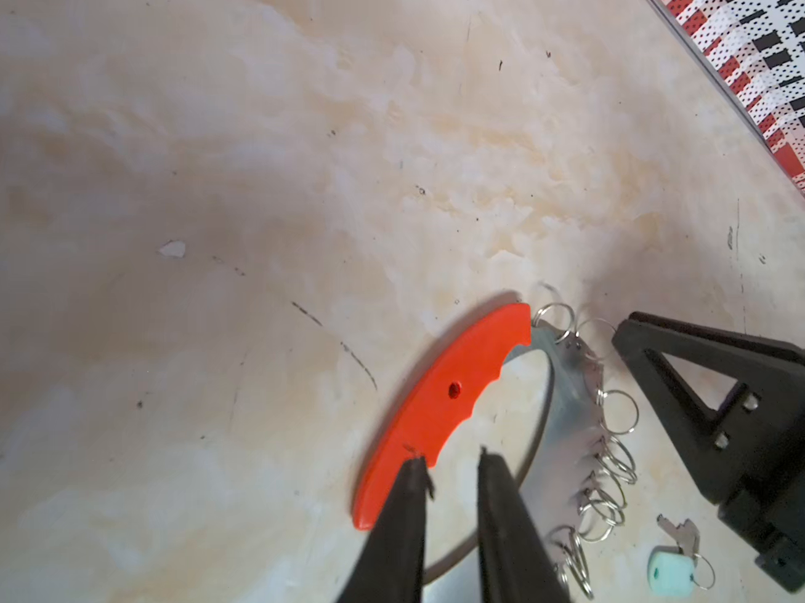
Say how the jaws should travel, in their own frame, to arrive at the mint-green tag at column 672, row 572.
5.6 in right, then 8.2 in down, then 3.4 in forward
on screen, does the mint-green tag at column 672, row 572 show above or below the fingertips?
below
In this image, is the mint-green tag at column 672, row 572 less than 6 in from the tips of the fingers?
no
